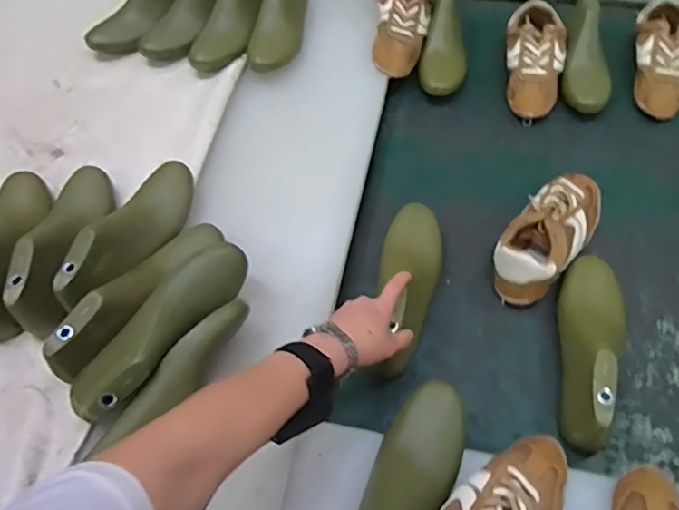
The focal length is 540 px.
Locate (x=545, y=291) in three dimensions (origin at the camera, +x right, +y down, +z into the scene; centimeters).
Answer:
(26.5, 4.7, 68.7)

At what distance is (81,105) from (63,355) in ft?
1.600

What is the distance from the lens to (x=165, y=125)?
33.58 inches

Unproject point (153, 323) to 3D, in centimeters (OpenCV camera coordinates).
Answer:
(-20.1, 7.4, 60.0)

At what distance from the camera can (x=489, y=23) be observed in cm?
99.5

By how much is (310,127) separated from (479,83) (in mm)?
310

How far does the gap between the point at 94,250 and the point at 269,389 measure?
32.7cm

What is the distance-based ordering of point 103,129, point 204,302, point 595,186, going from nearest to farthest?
point 204,302
point 595,186
point 103,129

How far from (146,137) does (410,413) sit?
576 millimetres

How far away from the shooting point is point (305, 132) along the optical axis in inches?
33.24

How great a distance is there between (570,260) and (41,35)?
1201mm

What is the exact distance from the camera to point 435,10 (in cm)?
93.3

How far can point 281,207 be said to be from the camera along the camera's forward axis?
2.460ft

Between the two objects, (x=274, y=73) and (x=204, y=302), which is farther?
(x=274, y=73)

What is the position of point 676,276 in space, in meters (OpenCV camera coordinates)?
(0.458, 0.029, 0.718)

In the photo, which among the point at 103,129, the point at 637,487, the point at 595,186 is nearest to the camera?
the point at 637,487

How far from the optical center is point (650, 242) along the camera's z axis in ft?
2.443

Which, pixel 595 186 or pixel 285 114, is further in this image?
pixel 285 114

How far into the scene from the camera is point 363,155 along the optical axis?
0.831m

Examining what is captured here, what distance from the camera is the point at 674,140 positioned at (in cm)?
82.0

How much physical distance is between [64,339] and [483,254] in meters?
0.528

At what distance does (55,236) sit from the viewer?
2.193 feet

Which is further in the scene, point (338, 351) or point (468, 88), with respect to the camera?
point (468, 88)
